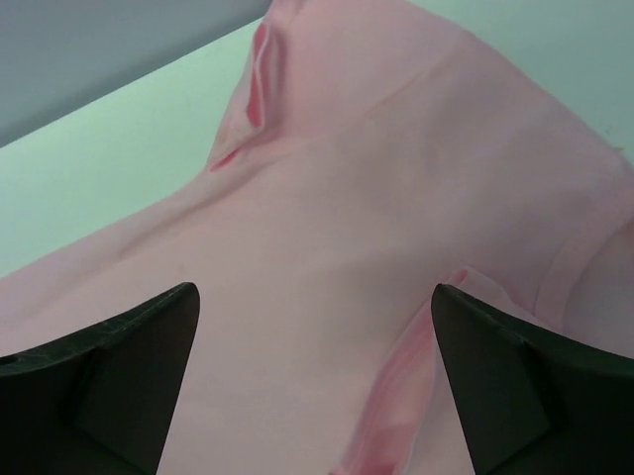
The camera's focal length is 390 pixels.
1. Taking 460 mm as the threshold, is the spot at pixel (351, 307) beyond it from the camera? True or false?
False
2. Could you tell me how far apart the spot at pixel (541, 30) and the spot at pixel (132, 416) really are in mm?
266 mm
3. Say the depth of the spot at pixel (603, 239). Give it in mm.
200 mm
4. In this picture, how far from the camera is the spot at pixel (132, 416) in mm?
97 mm
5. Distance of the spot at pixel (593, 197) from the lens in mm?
203 mm
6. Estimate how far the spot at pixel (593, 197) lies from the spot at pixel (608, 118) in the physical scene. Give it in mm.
43 mm
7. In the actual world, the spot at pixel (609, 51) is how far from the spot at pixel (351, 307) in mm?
200 mm
